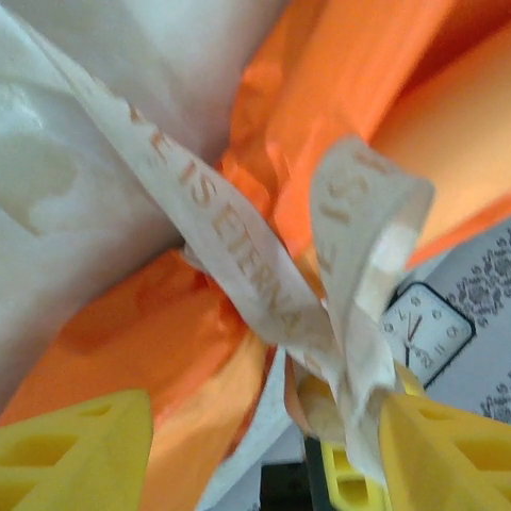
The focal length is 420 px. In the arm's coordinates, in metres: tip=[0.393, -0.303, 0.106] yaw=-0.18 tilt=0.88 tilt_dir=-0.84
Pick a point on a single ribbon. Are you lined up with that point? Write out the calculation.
Single ribbon: at (237, 245)
Going straight down, the gripper lands at: (75, 204)
Error right in the image ≈ 0.028 m
Error up in the image ≈ -0.001 m
Image right, in the arm's axes = (cos(yaw), sin(yaw)) = (cos(-0.18), sin(-0.18)) = (0.984, -0.179)
Image up, in the arm's axes = (-sin(yaw), cos(yaw)) = (0.179, 0.984)
Move = error right × image right + error up × image up = 0.028 × (0.984, -0.179) + (-0.001) × (0.179, 0.984) = (0.027, -0.006) m
Target = tip + move = (0.393, -0.303) + (0.027, -0.006) = (0.420, -0.309) m
Length of the move = √(0.027² + (-0.006)²) = 0.028 m
Lined up (within 0.02 m)? 0.028 ≥ 0.02, so no
